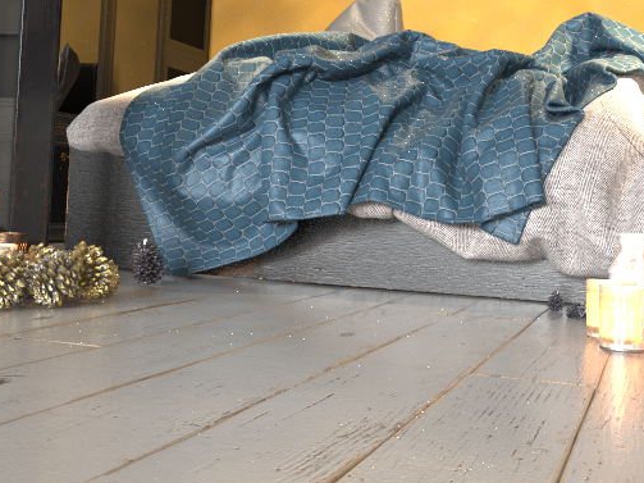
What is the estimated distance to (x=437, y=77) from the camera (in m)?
2.79

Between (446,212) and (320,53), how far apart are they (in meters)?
0.53

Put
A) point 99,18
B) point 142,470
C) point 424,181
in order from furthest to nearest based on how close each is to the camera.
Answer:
point 99,18, point 424,181, point 142,470

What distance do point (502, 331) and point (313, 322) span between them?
1.06 feet

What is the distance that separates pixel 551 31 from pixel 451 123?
2.25m

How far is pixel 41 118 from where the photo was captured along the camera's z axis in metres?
2.32

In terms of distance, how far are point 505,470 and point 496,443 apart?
0.10m

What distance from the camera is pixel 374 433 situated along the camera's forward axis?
1.04 metres

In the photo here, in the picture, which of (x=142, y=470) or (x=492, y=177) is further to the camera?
(x=492, y=177)

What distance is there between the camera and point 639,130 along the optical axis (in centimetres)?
247

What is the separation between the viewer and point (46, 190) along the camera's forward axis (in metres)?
2.33

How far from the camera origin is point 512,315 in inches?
87.6

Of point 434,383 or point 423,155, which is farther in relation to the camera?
point 423,155

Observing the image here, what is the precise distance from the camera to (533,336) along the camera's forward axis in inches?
74.7

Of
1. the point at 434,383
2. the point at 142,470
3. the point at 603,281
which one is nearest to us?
the point at 142,470

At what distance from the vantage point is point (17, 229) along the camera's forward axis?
7.58 feet

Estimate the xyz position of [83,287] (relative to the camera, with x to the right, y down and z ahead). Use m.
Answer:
(-0.42, 0.08, 1.98)

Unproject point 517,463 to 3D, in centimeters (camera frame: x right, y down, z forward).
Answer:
(16, 18, 95)

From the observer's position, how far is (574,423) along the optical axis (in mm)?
1148

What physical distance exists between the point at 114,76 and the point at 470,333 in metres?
2.67

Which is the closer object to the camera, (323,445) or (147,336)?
(323,445)

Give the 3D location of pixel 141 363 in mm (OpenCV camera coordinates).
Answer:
(-217, 145, 1371)

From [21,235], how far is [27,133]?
8.8 inches
